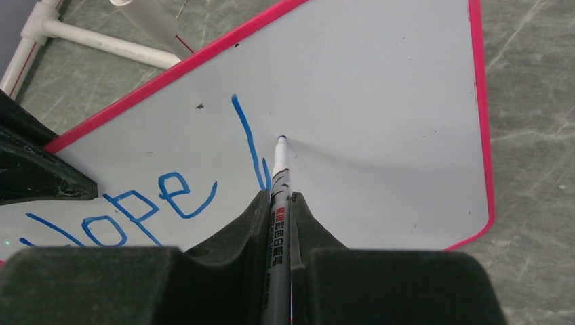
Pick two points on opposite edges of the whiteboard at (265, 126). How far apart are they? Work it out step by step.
Actual size ~ 27.0 cm
Opposite edges: (69, 131), (487, 121)
Size in pixels = sqrt((487 - 69)**2 + (131 - 121)**2) = 418 px
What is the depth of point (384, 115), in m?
0.197
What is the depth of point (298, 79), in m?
0.170
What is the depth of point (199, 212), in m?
0.213
